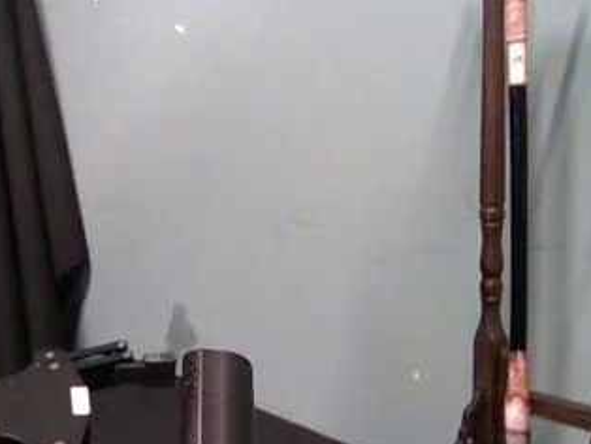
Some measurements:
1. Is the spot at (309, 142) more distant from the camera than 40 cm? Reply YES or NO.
YES
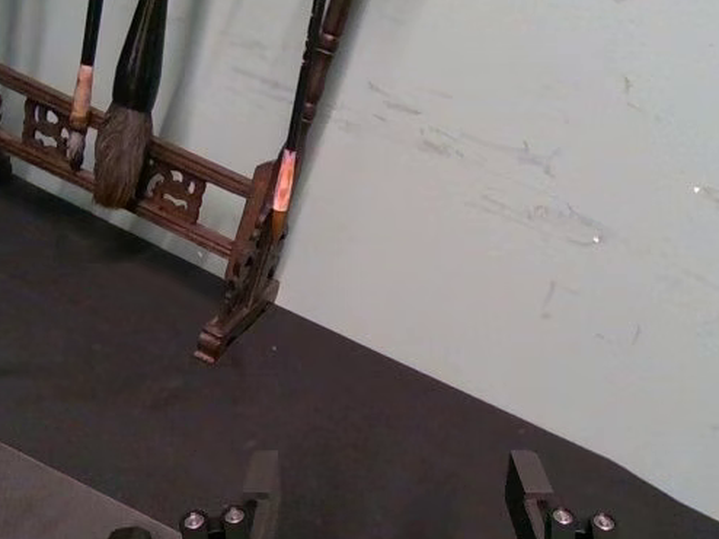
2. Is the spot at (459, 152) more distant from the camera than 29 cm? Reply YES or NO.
YES
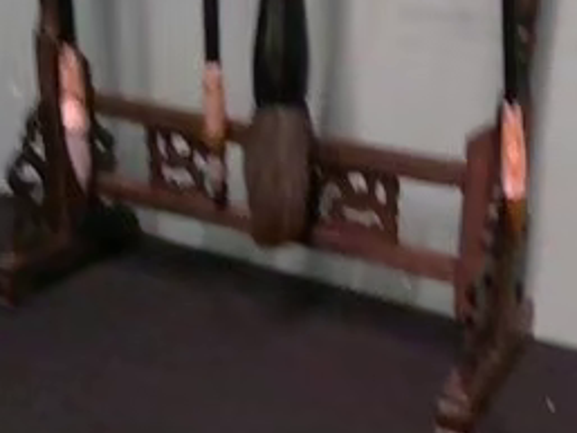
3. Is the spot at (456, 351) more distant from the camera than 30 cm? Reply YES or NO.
YES
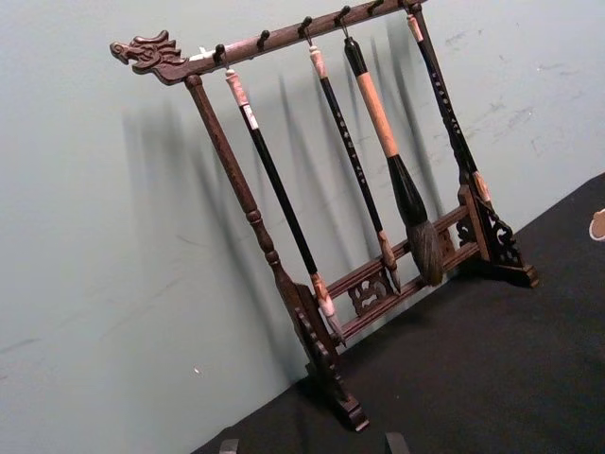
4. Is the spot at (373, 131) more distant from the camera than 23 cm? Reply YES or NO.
YES
